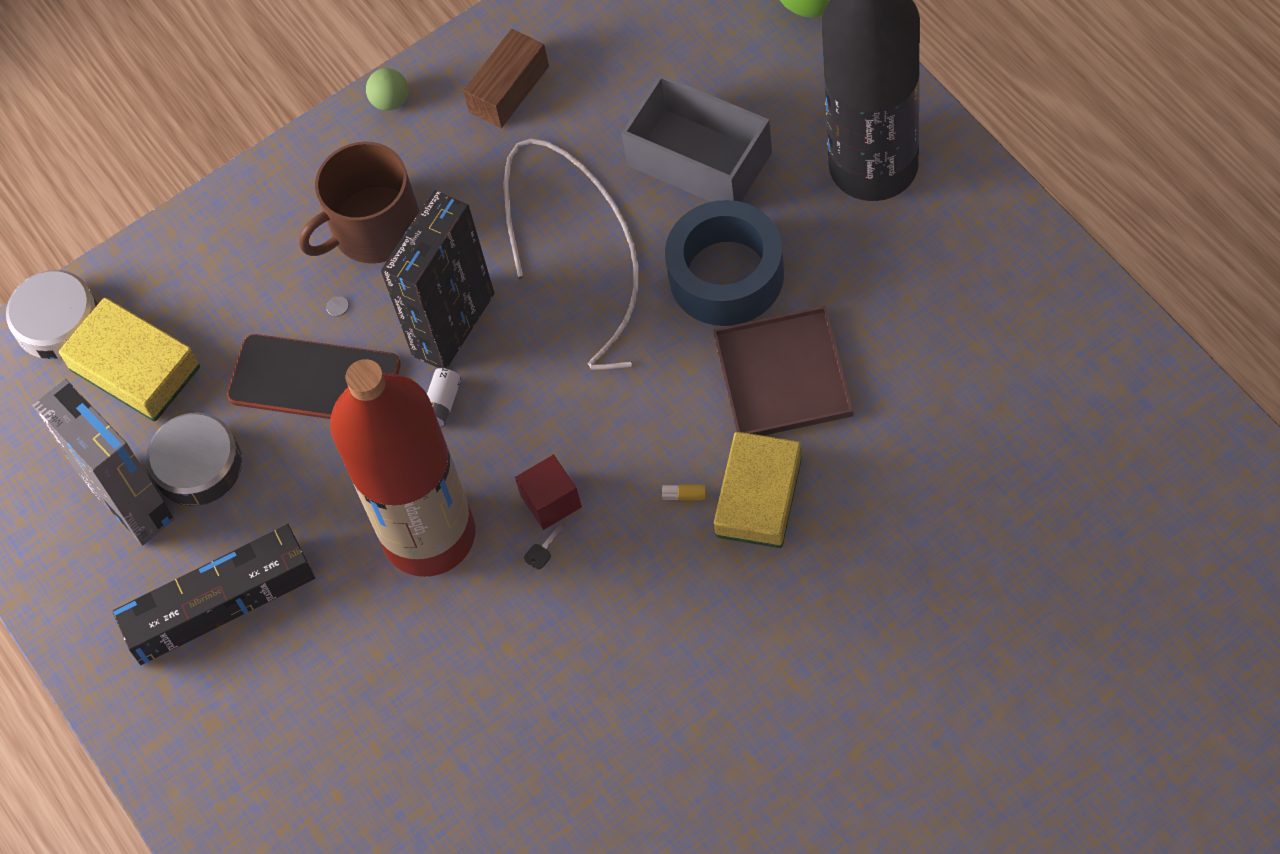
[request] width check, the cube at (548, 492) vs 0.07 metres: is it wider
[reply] Nope
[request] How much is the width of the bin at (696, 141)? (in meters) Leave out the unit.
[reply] 0.09
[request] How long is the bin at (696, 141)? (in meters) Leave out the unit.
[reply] 0.14
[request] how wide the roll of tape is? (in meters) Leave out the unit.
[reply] 0.11
